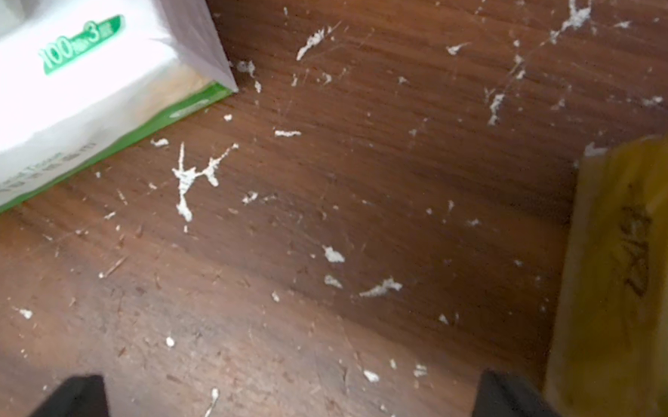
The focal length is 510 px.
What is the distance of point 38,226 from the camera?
0.20m

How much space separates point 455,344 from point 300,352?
52 mm

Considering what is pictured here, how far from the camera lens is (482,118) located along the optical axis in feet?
0.59

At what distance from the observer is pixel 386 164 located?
18.3 centimetres

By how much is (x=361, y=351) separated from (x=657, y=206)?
10.1cm

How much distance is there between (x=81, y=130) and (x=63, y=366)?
0.333 ft

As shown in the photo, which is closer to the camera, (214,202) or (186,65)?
(186,65)

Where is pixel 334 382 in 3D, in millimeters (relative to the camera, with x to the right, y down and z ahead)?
(-1, 54, 187)

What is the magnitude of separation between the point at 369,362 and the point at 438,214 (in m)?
0.05

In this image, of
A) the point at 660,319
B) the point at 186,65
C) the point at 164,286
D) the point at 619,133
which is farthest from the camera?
the point at 164,286

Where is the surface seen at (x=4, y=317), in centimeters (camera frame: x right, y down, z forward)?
(-13.9, 4.3, 20.7)

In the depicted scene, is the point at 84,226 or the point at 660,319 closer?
the point at 660,319

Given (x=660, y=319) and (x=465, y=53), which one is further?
(x=465, y=53)

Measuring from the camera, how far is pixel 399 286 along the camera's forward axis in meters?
0.18

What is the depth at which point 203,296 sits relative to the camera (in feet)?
0.64

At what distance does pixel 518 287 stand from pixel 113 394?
0.497ft

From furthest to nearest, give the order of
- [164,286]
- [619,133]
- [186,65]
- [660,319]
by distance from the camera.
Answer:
[164,286]
[619,133]
[186,65]
[660,319]

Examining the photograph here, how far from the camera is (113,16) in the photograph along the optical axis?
13.6cm

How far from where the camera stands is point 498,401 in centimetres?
9.7

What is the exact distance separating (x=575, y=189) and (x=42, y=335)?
0.20 meters

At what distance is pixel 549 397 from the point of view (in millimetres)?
169

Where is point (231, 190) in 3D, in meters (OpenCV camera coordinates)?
(-0.039, -0.007, 0.192)

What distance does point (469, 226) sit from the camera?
0.591 feet
